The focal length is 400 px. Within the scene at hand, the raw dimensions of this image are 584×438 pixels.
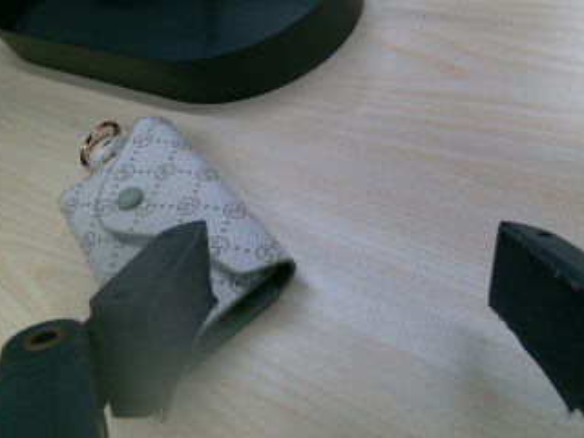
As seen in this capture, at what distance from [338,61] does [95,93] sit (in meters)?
0.153

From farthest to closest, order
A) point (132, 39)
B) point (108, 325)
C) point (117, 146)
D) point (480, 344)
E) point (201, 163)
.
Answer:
point (132, 39) → point (117, 146) → point (201, 163) → point (480, 344) → point (108, 325)

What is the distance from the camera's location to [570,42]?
177 mm

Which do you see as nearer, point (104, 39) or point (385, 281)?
point (385, 281)

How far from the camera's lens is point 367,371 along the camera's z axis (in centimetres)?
13.3

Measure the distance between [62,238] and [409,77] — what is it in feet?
0.614

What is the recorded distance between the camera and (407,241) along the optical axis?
0.151 meters

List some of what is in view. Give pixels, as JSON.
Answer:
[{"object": "pouch", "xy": [176, 219]}]

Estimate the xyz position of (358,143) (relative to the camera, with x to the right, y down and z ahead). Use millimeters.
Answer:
(31, -35, 181)

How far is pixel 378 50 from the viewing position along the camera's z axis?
0.208 meters

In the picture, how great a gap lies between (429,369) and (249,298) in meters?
0.068

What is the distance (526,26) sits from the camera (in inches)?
7.43

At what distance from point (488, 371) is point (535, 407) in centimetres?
1.6

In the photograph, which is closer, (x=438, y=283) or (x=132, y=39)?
(x=438, y=283)

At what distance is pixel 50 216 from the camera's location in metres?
0.209

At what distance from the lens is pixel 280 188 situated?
0.589 feet

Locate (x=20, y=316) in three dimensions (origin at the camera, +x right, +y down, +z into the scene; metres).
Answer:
(-0.120, 0.043, 0.182)

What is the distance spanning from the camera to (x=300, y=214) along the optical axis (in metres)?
0.170
